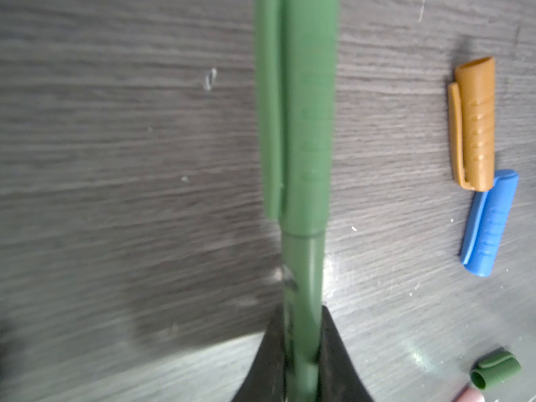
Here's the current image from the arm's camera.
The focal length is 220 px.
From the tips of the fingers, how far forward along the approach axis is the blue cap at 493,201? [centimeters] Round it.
4cm.
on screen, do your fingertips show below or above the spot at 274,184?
Below.
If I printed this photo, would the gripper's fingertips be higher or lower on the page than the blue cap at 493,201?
Lower.
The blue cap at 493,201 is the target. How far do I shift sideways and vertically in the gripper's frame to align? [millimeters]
106mm right, then 29mm up.
